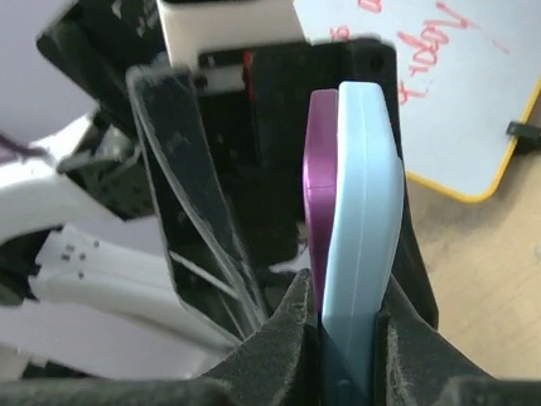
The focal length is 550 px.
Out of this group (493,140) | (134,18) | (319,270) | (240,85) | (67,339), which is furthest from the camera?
(67,339)

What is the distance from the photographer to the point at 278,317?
4.21 inches

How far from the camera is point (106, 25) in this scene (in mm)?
269

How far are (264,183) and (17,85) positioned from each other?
607mm

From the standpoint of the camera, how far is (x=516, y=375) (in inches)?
15.49

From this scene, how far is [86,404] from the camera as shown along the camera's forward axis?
0.036 m

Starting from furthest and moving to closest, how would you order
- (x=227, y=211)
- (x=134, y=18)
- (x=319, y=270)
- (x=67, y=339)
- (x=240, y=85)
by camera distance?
(x=67, y=339)
(x=134, y=18)
(x=240, y=85)
(x=227, y=211)
(x=319, y=270)

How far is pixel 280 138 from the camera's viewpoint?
9.26 inches

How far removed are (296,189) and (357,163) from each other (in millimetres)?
163

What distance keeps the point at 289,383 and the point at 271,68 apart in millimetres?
168

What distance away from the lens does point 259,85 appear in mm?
224

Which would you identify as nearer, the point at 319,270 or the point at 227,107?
the point at 319,270

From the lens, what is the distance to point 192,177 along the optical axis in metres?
0.203

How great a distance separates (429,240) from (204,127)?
42.3cm

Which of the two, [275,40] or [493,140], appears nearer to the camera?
[275,40]

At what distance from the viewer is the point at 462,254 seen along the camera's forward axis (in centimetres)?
52.5

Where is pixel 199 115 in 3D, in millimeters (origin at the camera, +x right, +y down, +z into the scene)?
(-25, -32, 207)

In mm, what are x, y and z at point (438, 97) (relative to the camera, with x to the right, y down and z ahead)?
(164, -103, 522)

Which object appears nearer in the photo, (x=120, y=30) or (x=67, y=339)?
(x=120, y=30)

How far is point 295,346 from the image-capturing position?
0.091m

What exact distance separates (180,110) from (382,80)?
0.273 feet

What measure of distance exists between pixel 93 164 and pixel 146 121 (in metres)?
0.173

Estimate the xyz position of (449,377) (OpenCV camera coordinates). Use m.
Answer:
(0.025, 0.025, 0.074)
